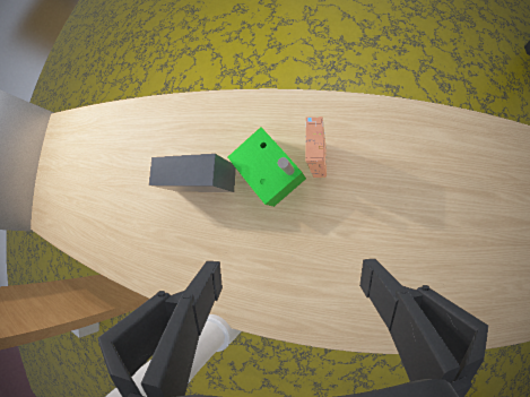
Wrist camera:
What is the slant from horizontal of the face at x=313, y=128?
0°
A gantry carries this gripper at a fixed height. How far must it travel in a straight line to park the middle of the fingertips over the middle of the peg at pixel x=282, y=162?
13 centimeters
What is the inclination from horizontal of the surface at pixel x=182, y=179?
2°
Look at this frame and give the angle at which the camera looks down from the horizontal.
74°
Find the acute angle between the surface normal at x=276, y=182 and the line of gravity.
1°
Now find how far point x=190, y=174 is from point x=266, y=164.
14 centimeters
